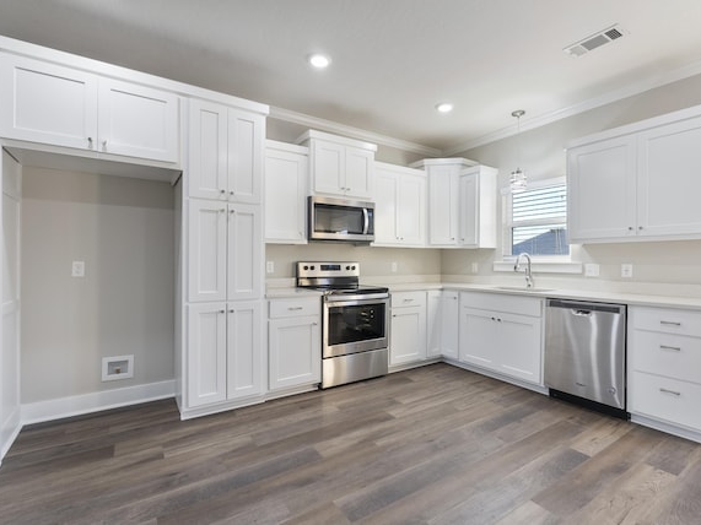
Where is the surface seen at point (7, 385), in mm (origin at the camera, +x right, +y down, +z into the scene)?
(-2150, 776, 2423)

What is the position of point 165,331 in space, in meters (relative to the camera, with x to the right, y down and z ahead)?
(-1.61, 0.60, 3.30)

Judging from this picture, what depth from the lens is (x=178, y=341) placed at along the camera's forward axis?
2.98 meters

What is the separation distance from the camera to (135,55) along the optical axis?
2.83 meters

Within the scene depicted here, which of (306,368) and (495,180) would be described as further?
(495,180)

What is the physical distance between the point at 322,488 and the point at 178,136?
2493mm

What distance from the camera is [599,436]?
246 cm

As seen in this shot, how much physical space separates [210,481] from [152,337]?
1.61m

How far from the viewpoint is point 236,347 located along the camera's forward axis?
2971mm

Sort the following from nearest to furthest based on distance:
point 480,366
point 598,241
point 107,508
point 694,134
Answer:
point 107,508 < point 694,134 < point 598,241 < point 480,366

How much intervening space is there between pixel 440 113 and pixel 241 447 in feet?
11.5

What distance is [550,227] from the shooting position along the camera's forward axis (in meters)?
3.80

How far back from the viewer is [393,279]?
4.62 m

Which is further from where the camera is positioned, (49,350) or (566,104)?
(566,104)

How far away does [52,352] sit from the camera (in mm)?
2896

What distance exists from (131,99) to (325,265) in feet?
7.22

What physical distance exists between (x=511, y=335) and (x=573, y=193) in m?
1.42

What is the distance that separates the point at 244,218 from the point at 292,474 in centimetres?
186

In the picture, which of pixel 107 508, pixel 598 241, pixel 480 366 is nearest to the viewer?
pixel 107 508

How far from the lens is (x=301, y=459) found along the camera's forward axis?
7.37 feet

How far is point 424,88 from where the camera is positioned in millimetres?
3297

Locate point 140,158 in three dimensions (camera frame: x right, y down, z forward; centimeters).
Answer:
(-144, -71, 261)

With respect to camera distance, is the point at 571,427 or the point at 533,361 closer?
the point at 571,427
